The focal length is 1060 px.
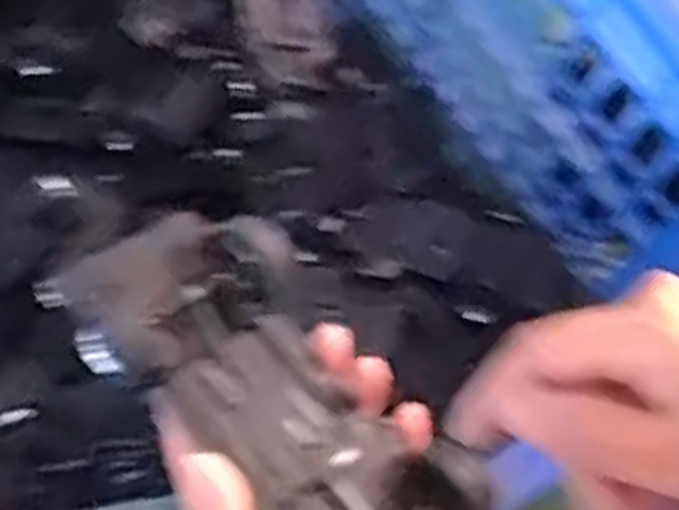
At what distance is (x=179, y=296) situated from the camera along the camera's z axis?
17.35 inches

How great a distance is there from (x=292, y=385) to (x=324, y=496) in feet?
0.159

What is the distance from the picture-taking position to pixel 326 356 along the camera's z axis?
17.75 inches

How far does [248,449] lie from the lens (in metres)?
0.420

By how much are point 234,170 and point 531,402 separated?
43.7 centimetres

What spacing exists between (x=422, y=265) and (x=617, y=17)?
26.3 cm

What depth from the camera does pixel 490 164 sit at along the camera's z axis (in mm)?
804

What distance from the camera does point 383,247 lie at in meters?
0.751

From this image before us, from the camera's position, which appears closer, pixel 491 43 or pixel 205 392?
pixel 205 392

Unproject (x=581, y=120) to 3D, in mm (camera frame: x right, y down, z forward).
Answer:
(149, -83, 645)

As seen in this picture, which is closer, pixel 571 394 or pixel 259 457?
pixel 571 394

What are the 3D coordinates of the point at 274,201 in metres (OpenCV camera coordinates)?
(-0.046, -0.038, 0.743)

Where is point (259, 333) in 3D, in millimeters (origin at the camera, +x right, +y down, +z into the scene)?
(-34, 33, 451)

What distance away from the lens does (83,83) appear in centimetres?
68.7

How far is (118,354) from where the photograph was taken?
16.91 inches

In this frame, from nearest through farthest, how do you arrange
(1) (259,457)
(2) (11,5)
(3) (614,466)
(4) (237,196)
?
(3) (614,466), (1) (259,457), (2) (11,5), (4) (237,196)

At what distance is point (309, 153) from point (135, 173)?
12.6 centimetres

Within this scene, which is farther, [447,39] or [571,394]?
[447,39]

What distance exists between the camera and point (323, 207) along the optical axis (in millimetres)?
749

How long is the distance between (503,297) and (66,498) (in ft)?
1.073

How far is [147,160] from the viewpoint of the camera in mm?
711

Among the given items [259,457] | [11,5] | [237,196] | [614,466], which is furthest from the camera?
[237,196]

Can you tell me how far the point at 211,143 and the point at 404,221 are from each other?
0.485ft
